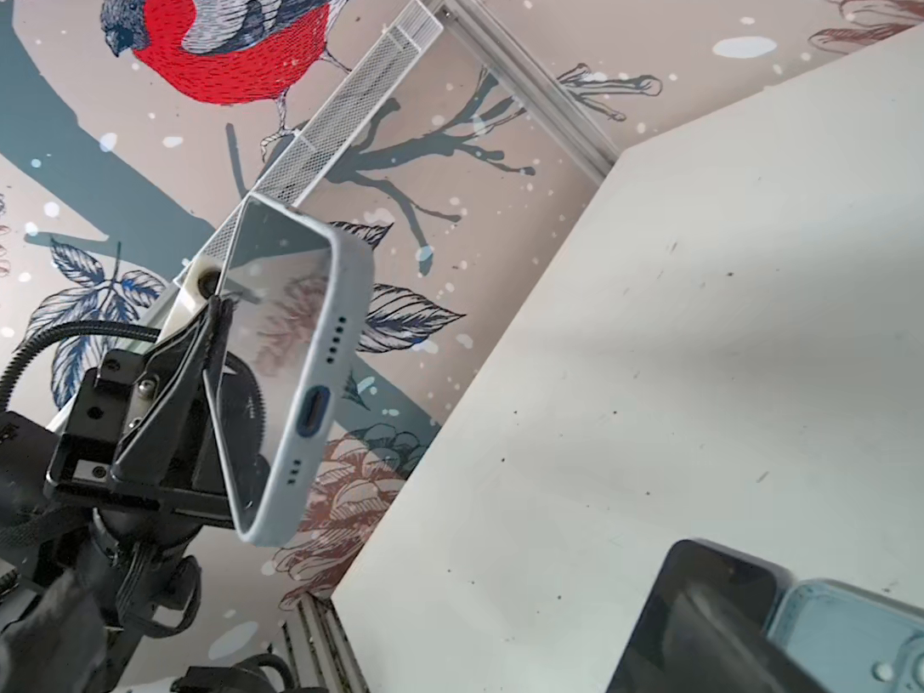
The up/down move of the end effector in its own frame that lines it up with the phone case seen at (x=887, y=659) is 15 cm down.
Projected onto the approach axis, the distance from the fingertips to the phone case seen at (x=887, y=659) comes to 9 cm.
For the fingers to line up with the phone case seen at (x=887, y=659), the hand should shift 21 cm right.
